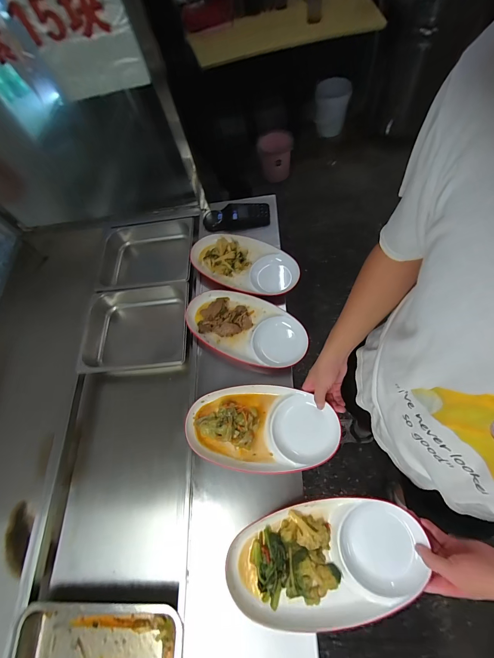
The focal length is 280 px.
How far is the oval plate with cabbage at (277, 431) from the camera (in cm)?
62.8
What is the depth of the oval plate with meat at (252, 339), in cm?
76.1
